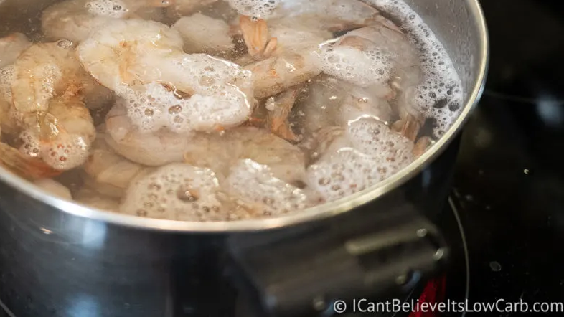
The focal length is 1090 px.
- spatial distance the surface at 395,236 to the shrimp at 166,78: 12.3 cm.
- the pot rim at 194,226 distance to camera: 31.1 cm.
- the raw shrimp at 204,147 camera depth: 38.9 cm.
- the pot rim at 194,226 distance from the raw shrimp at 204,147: 8.0 cm.
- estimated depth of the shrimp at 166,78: 41.6 cm.
